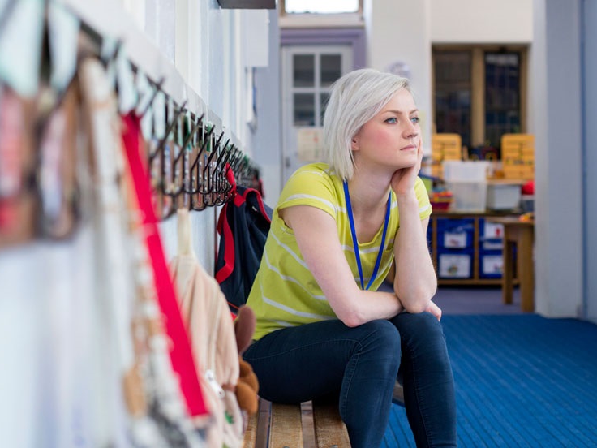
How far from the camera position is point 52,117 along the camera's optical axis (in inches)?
24.0

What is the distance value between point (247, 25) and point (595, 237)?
2.55 metres

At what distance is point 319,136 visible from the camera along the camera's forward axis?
7.80 meters

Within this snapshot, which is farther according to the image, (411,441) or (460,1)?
(460,1)

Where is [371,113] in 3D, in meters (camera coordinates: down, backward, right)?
(-0.26, -1.71, 0.17)

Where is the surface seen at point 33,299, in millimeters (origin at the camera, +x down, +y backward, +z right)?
(67, -642, -234)

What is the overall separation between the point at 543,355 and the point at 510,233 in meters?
2.01

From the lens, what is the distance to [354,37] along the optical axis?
26.7 feet

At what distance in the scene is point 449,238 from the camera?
6.67 meters

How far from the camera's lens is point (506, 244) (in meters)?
5.58

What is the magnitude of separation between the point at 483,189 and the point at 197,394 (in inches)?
256

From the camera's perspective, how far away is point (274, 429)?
4.92ft

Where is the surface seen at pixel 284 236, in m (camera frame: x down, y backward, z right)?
(0.03, -1.71, -0.03)

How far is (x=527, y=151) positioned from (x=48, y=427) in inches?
288

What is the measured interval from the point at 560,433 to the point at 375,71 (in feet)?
4.73

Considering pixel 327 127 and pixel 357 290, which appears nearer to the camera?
pixel 357 290

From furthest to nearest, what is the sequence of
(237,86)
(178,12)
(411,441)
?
(237,86) → (411,441) → (178,12)

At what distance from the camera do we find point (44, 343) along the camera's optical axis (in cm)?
66

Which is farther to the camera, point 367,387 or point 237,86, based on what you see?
point 237,86

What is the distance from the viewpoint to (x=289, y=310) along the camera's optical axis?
1.69 m

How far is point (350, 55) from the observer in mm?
8258

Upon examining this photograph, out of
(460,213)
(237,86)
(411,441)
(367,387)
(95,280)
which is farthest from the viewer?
(460,213)

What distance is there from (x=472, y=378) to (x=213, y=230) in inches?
58.8
